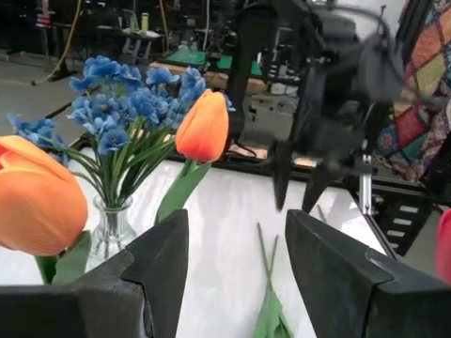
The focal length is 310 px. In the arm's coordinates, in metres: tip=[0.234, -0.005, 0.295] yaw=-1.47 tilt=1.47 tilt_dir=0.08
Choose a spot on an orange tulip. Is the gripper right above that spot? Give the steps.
Orange tulip: at (20, 195)
Spot straight below the gripper: below the picture
Error right in the picture: about -0.066 m
Error up in the picture: about -0.016 m (as if seen from straight overhead; perspective puts the point's pixel above the landing spot)
Picture right, in the arm's axes = (cos(yaw), sin(yaw)) = (cos(-1.47), sin(-1.47)) = (0.101, -0.995)
Picture up, in the arm's axes = (-sin(yaw), cos(yaw)) = (0.995, 0.101)
Move = error right * picture right + error up * picture up = -0.066 * (0.101, -0.995) + (-0.016) * (0.995, 0.101) = (-0.023, 0.064) m
New position = tip + move = (0.234, -0.005) + (-0.023, 0.064) = (0.211, 0.059) m
Distance to move = sqrt((-0.023)^2 + 0.064^2) = 0.068 m
Lined up (within 0.02 m)? 0.068 >= 0.02, so no
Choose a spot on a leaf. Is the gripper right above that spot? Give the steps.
Leaf: at (71, 262)
Spot straight below the gripper: below the picture
Error right in the picture: about -0.064 m
Error up in the picture: about 0.007 m
Picture right, in the arm's axes = (cos(yaw), sin(yaw)) = (cos(-1.47), sin(-1.47)) = (0.101, -0.995)
Picture up, in the arm's axes = (-sin(yaw), cos(yaw)) = (0.995, 0.101)
Move = error right * picture right + error up * picture up = -0.064 * (0.101, -0.995) + 0.007 * (0.995, 0.101) = (0.001, 0.064) m
New position = tip + move = (0.234, -0.005) + (0.001, 0.064) = (0.235, 0.059) m
Distance to move = sqrt(0.001^2 + 0.064^2) = 0.064 m
Lined up (within 0.02 m)? 0.064 >= 0.02, so no
